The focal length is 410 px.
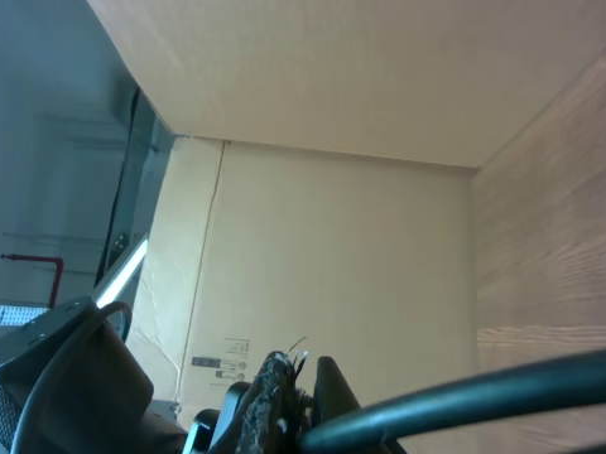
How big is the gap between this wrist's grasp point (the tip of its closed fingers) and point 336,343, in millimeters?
899

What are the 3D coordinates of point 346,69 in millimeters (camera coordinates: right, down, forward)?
(72, -259, 672)

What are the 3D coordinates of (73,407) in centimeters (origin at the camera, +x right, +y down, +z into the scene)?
(-9.7, 7.7, 17.5)

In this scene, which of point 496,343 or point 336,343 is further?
point 336,343

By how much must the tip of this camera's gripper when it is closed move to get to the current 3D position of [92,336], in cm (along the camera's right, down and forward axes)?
(-9.7, 1.5, 9.1)

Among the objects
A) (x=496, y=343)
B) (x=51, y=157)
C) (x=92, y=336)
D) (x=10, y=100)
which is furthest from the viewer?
(x=51, y=157)

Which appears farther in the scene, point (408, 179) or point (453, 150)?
point (408, 179)

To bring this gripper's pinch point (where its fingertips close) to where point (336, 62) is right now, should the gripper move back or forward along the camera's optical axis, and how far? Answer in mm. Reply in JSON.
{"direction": "forward", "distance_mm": 558}

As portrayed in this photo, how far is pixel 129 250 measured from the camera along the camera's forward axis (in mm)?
3472

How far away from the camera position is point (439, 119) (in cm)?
78.5

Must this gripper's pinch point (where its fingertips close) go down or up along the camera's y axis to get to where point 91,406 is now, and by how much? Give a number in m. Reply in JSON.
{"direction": "down", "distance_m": 0.044}

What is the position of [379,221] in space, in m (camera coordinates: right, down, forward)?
(0.193, -0.014, 1.028)

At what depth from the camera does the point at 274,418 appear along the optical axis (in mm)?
64

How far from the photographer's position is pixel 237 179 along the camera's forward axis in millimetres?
1079

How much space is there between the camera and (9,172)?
10.541 feet

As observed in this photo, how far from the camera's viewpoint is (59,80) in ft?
10.721

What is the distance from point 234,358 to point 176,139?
0.601 metres

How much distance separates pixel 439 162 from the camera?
38.54 inches

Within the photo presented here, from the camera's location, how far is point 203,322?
0.982m

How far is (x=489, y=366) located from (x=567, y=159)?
0.468 m

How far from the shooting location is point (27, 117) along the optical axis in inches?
130.09

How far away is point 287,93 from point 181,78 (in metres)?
0.196

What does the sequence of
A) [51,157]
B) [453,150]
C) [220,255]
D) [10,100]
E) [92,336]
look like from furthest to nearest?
[51,157] > [10,100] > [220,255] > [453,150] > [92,336]

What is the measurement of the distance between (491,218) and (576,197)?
0.988 feet

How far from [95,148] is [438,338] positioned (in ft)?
11.818

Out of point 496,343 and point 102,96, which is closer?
point 496,343

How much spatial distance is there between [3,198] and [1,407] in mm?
3749
